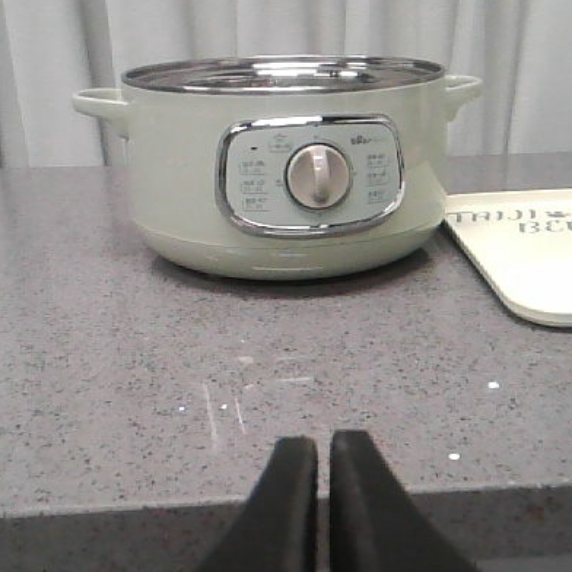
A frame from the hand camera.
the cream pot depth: 43.8cm
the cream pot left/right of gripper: Left
